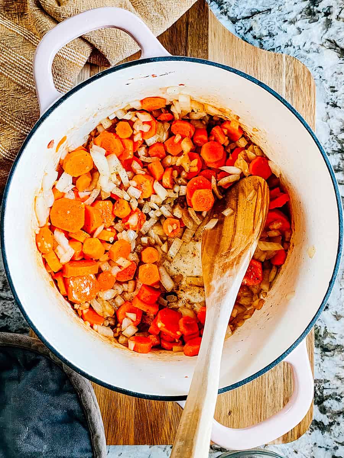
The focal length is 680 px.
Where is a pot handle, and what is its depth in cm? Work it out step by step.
Pixel: (80, 30)
Endpoints: (33, 68), (140, 20)
Size in the image = √((140 − 33)² + (68 − 20)²) = 117 px
True size ≈ 8.4 cm
Distance = focal length × true size ÷ size in the image = 680 × 8.4 ÷ 117 = 48.8 cm
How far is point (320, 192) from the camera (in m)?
0.527
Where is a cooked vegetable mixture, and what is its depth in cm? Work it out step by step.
Pixel: (153, 221)
Endpoints: (108, 336), (195, 100)
Size in the image = √((195 − 108)² + (336 − 100)²) = 252 px
True size ≈ 21.9 cm
Distance = focal length × true size ÷ size in the image = 680 × 21.9 ÷ 252 = 59.1 cm
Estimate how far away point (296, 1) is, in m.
0.638
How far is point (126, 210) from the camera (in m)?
0.593
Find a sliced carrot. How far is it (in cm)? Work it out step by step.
Pixel: (68, 214)
Endpoints: (51, 207), (84, 222)
Size in the image = √((84 − 51)² + (222 − 207)²) = 36 px
True size ≈ 3.1 cm
Distance = focal length × true size ÷ size in the image = 680 × 3.1 ÷ 36 = 58.6 cm
